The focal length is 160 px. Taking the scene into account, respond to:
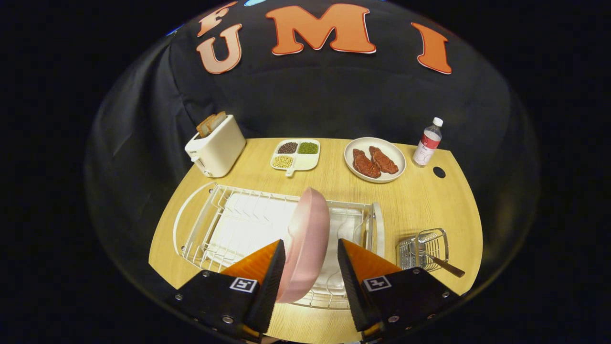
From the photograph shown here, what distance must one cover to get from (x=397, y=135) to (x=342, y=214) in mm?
461

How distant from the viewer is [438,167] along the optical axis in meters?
0.401

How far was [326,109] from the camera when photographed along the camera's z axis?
1.769 feet

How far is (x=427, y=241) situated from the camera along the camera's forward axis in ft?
0.722

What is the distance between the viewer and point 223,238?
317mm

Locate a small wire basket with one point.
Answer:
(425, 246)

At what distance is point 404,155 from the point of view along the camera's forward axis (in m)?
0.459

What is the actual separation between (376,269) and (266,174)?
1.419 feet

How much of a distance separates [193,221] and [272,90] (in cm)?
60.3

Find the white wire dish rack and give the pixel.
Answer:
(224,214)

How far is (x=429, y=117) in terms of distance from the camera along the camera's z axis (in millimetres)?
425

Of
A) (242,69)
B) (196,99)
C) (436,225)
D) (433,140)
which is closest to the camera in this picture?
(436,225)

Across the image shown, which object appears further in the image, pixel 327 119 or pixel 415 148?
pixel 327 119

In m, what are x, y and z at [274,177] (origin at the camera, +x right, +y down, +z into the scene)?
(-0.102, -0.001, 0.450)

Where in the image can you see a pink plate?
(309, 230)

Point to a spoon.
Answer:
(446, 266)

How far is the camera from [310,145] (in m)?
0.528

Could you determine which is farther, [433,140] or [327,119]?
[327,119]

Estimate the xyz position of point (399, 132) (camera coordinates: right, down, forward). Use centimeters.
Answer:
(36.2, -21.2, 53.2)

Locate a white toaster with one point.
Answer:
(215, 148)

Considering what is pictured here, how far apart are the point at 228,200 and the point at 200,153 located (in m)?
0.180

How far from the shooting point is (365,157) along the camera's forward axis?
1.490 feet

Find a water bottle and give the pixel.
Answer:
[428,142]
